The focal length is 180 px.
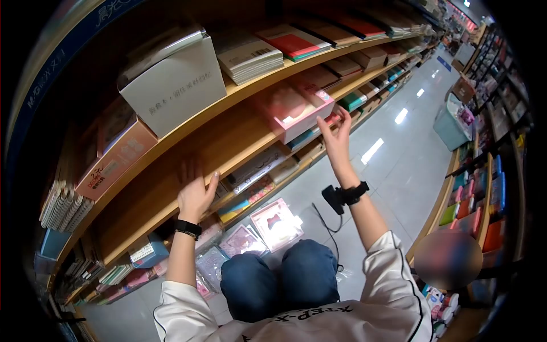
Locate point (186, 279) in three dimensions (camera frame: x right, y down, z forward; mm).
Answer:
(-161, 214, 258)

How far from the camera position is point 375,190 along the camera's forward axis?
2.864 ft

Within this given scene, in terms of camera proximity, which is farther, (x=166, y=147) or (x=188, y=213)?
(x=188, y=213)

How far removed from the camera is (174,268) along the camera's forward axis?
10.22 inches

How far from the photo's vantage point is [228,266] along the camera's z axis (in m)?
0.49

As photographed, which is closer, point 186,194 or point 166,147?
point 166,147

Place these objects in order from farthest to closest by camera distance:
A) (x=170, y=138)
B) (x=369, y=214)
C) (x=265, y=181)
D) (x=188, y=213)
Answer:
(x=265, y=181)
(x=188, y=213)
(x=369, y=214)
(x=170, y=138)

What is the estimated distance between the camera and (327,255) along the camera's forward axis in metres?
0.42

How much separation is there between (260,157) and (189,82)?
426 millimetres

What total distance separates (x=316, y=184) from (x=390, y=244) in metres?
0.66

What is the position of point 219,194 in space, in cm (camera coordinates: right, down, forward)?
(-16.2, 8.3, 53.7)

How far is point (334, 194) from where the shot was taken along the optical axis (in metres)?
0.37

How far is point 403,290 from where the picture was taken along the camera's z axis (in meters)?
0.15

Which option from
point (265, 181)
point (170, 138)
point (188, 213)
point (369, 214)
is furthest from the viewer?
point (265, 181)

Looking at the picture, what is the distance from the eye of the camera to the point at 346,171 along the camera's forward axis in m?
0.33

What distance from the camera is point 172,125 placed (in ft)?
0.69

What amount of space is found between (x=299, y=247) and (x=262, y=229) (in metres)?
0.32

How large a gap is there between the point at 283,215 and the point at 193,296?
1.811ft

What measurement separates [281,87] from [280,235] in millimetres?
587

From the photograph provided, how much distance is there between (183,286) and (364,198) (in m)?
0.39

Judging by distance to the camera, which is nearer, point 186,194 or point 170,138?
point 170,138

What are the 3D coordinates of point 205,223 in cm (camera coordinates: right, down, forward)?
(-28.0, 24.1, 70.1)

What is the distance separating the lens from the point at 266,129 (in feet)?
1.44
